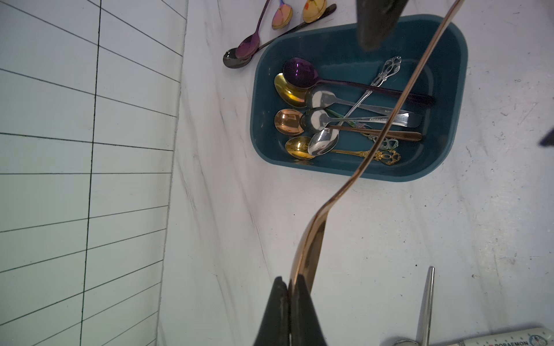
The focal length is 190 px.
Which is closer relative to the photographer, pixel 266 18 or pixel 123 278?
pixel 266 18

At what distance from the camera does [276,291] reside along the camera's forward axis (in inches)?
3.11

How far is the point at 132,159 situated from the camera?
38.4 centimetres

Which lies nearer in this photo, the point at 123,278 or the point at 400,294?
the point at 400,294

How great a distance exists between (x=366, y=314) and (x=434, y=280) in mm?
104

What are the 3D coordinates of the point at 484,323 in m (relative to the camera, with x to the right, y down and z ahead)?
(0.236, 0.169, 0.232)

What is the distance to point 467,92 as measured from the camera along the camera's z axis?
23.3 centimetres

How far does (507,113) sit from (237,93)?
37.7cm

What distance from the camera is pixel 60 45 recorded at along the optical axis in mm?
289

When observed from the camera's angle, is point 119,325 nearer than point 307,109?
No

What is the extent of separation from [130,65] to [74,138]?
6.16 inches

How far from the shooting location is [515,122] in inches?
8.54

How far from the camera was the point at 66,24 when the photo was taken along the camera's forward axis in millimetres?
291

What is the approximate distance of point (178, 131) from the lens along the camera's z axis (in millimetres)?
429

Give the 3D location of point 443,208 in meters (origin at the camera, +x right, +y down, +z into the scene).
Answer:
(0.197, 0.040, 0.245)

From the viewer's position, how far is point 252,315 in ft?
1.187

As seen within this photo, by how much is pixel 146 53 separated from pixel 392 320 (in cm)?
60.6

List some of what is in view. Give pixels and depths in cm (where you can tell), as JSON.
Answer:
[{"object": "copper spoon", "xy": [310, 246]}, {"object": "storage box", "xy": [336, 45], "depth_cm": 24.9}]
